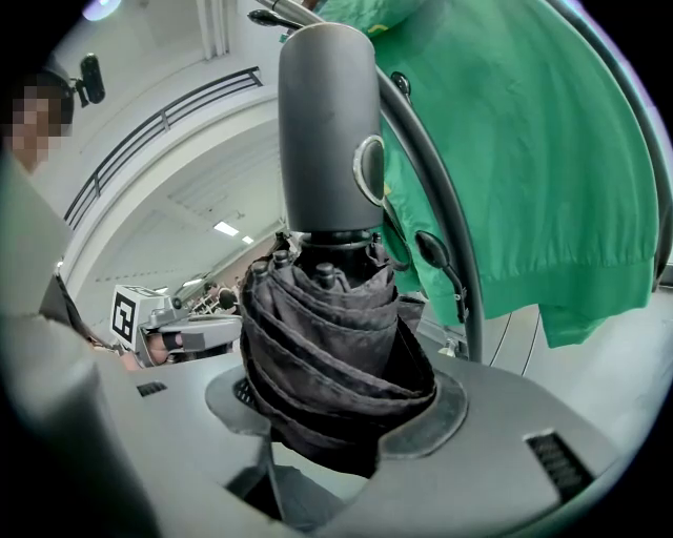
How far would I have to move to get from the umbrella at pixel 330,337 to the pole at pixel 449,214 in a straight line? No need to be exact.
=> Approximately 128 mm
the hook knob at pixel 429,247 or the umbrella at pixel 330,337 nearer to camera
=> The umbrella
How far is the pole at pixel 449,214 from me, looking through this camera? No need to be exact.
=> Approximately 110 mm
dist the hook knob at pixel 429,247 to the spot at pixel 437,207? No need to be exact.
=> Approximately 38 mm
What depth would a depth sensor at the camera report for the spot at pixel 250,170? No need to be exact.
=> Approximately 2177 mm
